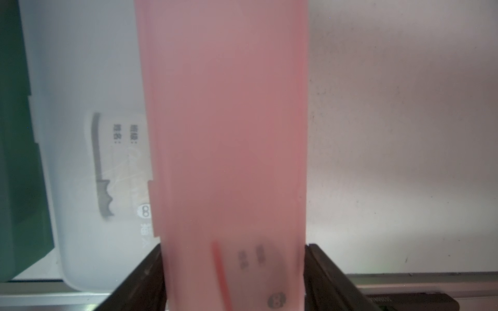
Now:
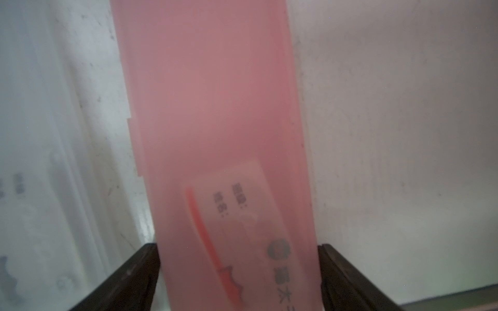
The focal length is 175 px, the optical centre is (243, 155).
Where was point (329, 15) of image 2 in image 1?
[347, 81]
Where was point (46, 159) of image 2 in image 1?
[129, 114]
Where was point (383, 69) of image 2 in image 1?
[368, 126]
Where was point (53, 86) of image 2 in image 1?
[150, 62]
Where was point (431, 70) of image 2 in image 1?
[393, 136]
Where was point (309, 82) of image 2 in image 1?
[323, 120]
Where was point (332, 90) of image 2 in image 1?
[335, 130]
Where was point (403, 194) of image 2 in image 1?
[356, 207]
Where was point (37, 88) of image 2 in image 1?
[138, 60]
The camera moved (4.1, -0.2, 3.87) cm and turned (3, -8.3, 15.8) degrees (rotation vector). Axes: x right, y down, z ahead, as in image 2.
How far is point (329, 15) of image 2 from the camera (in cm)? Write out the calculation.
Same point in image 1: (347, 81)
Lens distortion: small, but non-square pixels can throw off triangulation
Estimated depth ~ 9.6 cm
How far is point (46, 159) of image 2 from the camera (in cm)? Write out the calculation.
Same point in image 1: (129, 114)
Lens distortion: small
Without the rotation = (129, 114) rotated by (-3, 8.3, -15.8) degrees = (158, 153)
Disparity in x = 158 - 46 = 112 px
Pixels from centre = 158 - 243 = -85 px
Depth = (focal length * move right - pixels from centre * move ahead) / disparity = (175 * 4.1 - (-85) * 3.87) / 112 = (717.5 - (-328.95)) / 112 = 1046.45 / 112 = 9.3 cm
